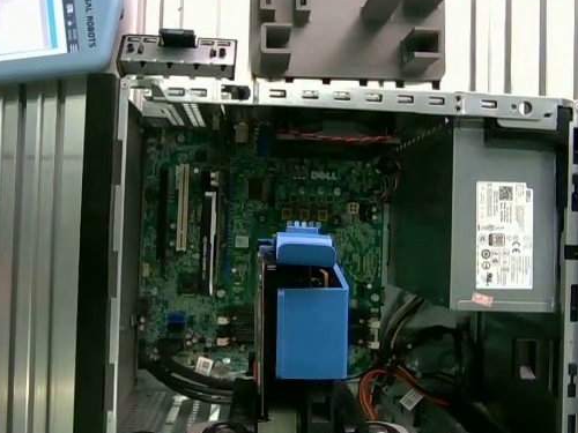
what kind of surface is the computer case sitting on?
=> a silver, ridged metal surface
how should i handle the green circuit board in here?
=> unplug the power, ground yourself first and hold the board only by its edges.
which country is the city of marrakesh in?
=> morocco
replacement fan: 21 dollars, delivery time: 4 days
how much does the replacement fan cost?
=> 21 dollars
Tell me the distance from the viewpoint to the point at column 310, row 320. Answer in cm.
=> 12.0
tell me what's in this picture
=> it's a top-down view into an open desktop computer, with a green motherboard, a metal power supply and some cables, and a blue gripper part in front.
